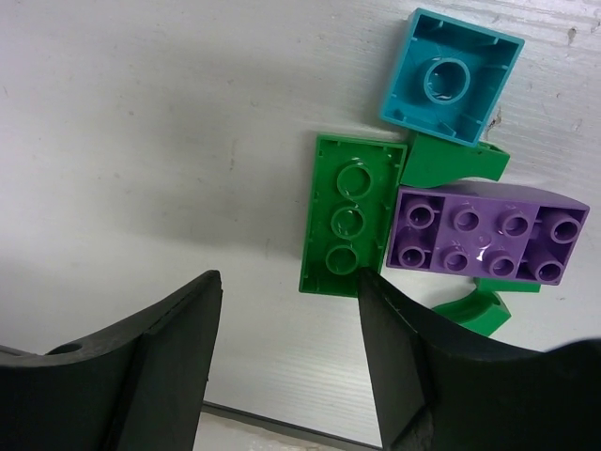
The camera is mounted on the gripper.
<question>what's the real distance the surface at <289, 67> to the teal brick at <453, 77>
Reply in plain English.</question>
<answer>approx 5.6 centimetres</answer>
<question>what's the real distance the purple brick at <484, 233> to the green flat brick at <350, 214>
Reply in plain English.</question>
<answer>approx 4.7 centimetres</answer>
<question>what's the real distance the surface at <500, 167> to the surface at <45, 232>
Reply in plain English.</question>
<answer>approx 20.0 centimetres</answer>
